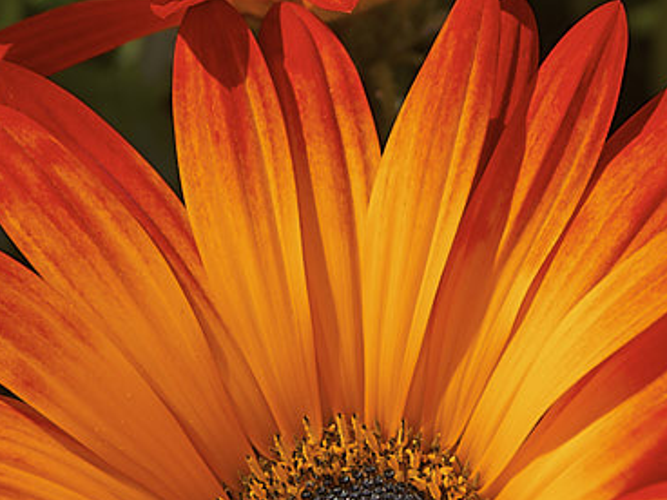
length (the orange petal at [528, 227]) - 4 cm
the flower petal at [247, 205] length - 3 cm
